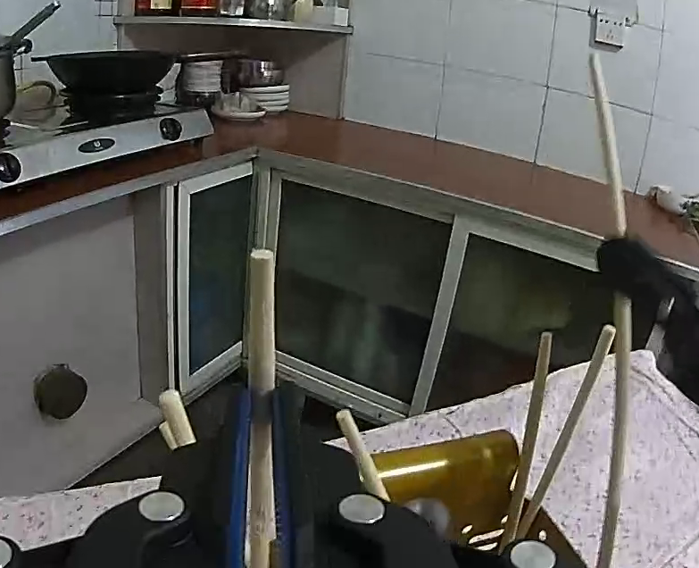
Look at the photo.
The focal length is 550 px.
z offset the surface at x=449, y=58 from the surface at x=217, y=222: 0.31 m.
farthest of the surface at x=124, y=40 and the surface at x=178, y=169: The surface at x=124, y=40.
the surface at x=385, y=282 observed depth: 1.36 m.
